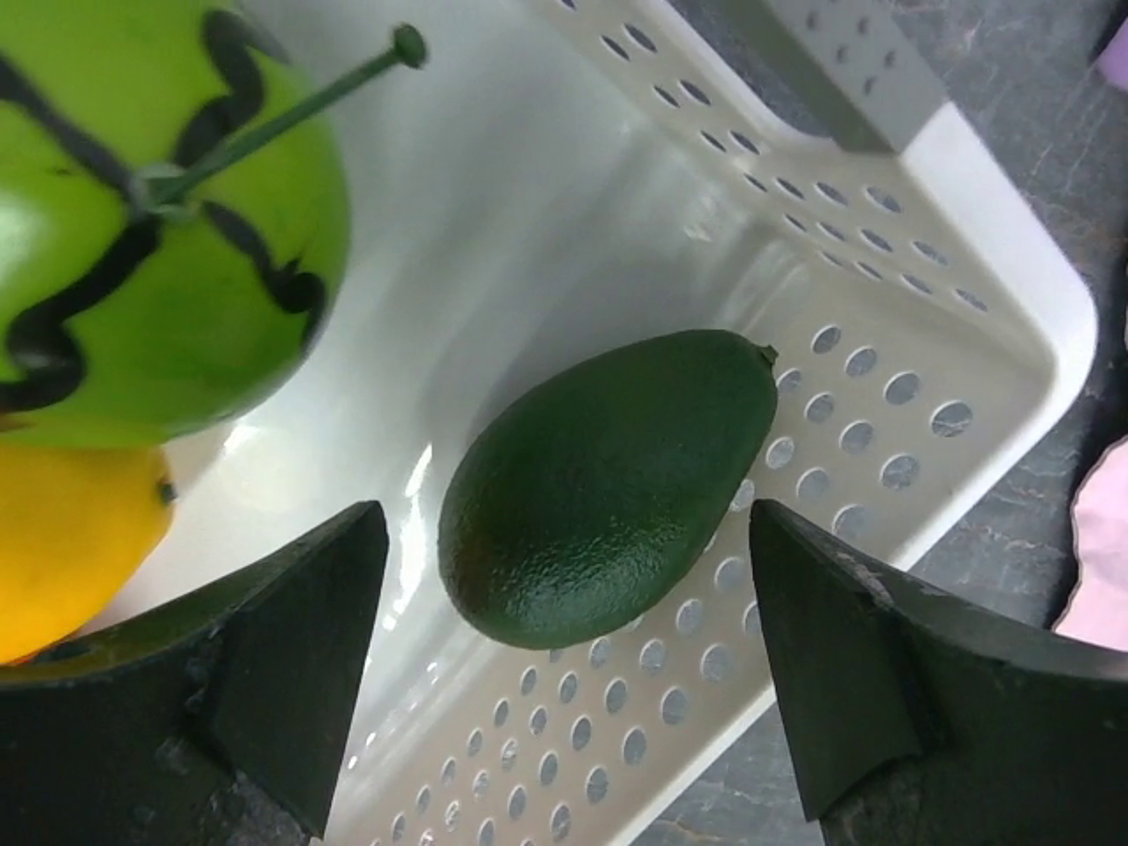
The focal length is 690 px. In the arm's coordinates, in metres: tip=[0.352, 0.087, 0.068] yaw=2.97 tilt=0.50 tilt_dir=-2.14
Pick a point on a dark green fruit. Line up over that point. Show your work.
Dark green fruit: pixel (589, 497)
Spot straight below the gripper: (563, 510)
Offset right in the picture ≈ 0.005 m
Offset up in the picture ≈ 0.004 m
Picture right, in the arm's axes = (cos(yaw), sin(yaw)) = (cos(2.97), sin(2.97)) = (-0.985, 0.171)
Picture up, in the arm's axes = (-sin(yaw), cos(yaw)) = (-0.171, -0.985)
Move = offset right · picture right + offset up · picture up = 0.005 · (-0.985, 0.171) + 0.004 · (-0.171, -0.985) = (-0.006, -0.003) m
New position = tip + move = (0.352, 0.087) + (-0.006, -0.003) = (0.346, 0.084) m
Distance to move = √((-0.006)² + (-0.003)²) = 0.007 m
Lined up before moving (within 0.02 m)? 0.007 < 0.02, so yes
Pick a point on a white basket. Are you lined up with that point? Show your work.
White basket: pixel (554, 215)
Spot straight below the gripper: (563, 510)
Offset right in the picture ≈ 0.009 m
Offset up in the picture ≈ 0.055 m
Picture right, in the arm's axes = (cos(yaw), sin(yaw)) = (cos(2.97), sin(2.97)) = (-0.985, 0.171)
Picture up, in the arm's axes = (-sin(yaw), cos(yaw)) = (-0.171, -0.985)
Move = offset right · picture right + offset up · picture up = 0.009 · (-0.985, 0.171) + 0.055 · (-0.171, -0.985) = (-0.018, -0.053) m
New position = tip + move = (0.352, 0.087) + (-0.018, -0.053) = (0.334, 0.034) m
Distance to move = √((-0.018)² + (-0.053)²) = 0.056 m
Lined up (within 0.02 m)? 0.056 ≥ 0.02, so no
